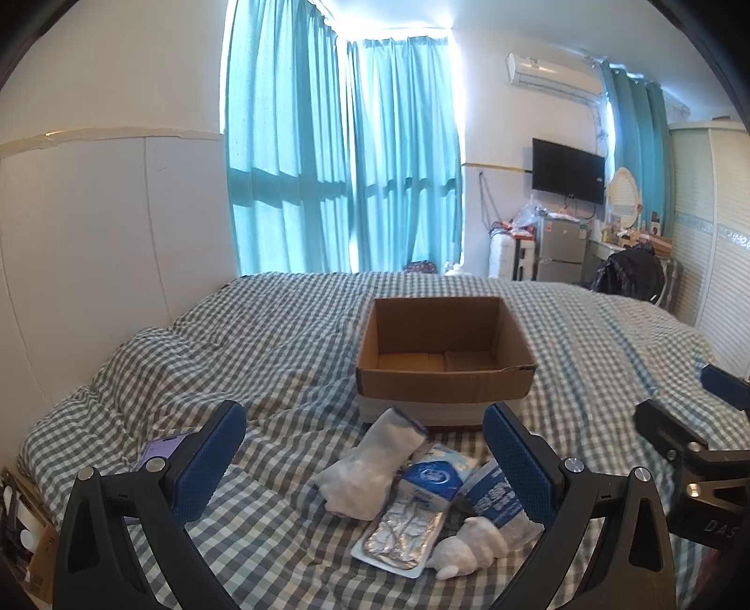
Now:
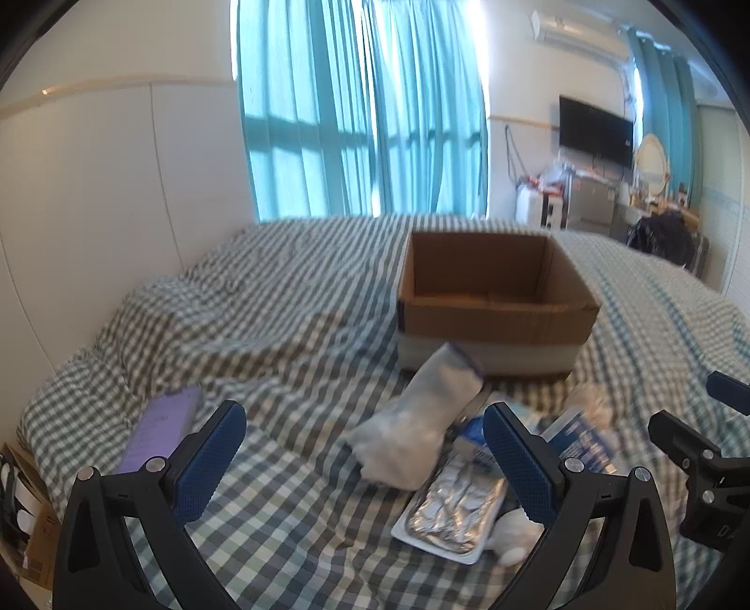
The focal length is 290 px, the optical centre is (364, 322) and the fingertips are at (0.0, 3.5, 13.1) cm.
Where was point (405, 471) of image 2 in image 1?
[359, 505]
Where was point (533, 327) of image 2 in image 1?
[471, 388]
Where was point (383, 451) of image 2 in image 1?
[341, 490]
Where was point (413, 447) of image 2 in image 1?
[365, 487]
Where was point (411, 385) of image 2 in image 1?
[365, 438]
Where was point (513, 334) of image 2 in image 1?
[454, 394]
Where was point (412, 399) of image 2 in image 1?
[365, 450]
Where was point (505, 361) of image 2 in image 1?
[449, 415]
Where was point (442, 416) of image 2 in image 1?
[389, 463]
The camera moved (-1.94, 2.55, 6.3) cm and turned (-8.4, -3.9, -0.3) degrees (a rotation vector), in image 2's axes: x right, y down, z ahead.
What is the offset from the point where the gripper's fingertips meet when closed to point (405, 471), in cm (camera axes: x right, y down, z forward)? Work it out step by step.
Same point in image 1: (359, 505)
Lens distortion: too large to triangulate
Depth ≈ 19.7 cm
Right of the camera ≈ 3.1 cm
Down from the camera ≈ 11.3 cm
From the fingertips = (right, down, depth) - fingertips = (3.1, 11.3, 19.7) - (0.0, 3.5, 13.1) = (3.1, 7.8, 6.6) cm
Between the fingers? no
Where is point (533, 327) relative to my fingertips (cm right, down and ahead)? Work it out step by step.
Same point in image 1: (471, 388)
Lens distortion: too large to triangulate
Depth ≈ 25.6 cm
Right of the camera ≈ 17.0 cm
Down from the camera ≈ 0.5 cm
From the fingertips = (right, down, depth) - fingertips = (17.0, 0.5, 25.6) - (0.0, 3.5, 13.1) = (17.0, -3.0, 12.5) cm
Between the fingers? no
